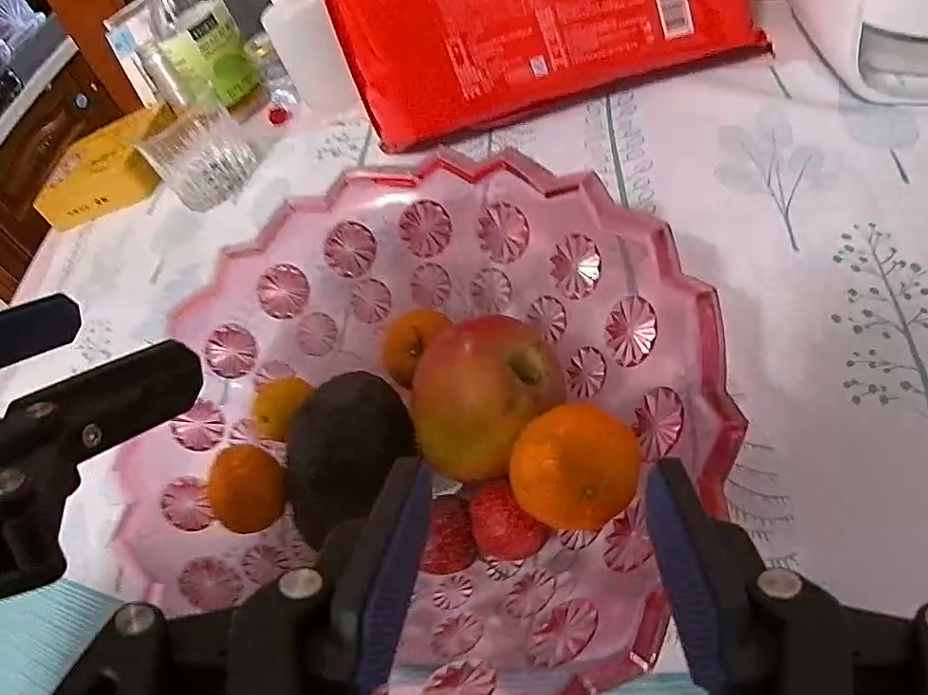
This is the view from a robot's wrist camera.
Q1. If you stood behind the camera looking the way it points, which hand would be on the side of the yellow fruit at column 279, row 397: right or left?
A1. left

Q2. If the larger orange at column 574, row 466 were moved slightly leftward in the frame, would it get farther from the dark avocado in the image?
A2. no

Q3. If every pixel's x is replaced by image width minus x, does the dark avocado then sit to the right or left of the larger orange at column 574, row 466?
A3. right

